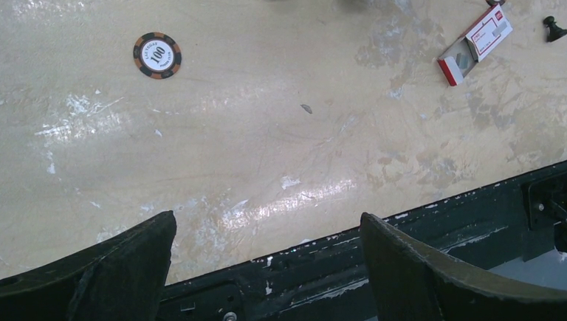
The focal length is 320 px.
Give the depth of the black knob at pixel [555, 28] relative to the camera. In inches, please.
The black knob at pixel [555, 28] sits 16.8 in from the camera.
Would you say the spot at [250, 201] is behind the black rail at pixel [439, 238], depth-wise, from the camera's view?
no
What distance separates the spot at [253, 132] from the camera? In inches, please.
In camera coordinates, the spot at [253, 132] has a depth of 12.4 in.
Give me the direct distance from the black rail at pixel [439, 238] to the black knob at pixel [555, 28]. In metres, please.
The vector from the black rail at pixel [439, 238] to the black knob at pixel [555, 28] has a length of 0.327 m.
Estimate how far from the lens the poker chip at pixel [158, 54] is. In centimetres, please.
In this image, the depth of the poker chip at pixel [158, 54] is roughly 28.1 cm.
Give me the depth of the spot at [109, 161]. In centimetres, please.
Along the camera's viewing axis, the spot at [109, 161] is 27.6 cm out.
